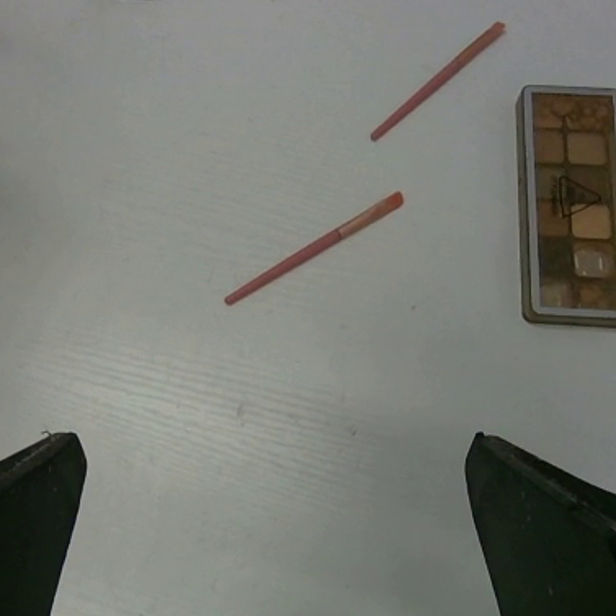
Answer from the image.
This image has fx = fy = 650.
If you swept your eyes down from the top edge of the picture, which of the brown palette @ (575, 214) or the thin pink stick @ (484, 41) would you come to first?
the thin pink stick
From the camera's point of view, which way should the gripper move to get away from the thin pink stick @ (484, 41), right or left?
left
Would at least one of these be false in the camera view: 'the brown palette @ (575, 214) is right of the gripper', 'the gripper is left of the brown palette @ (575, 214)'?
no
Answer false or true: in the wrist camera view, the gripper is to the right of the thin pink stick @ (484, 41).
false
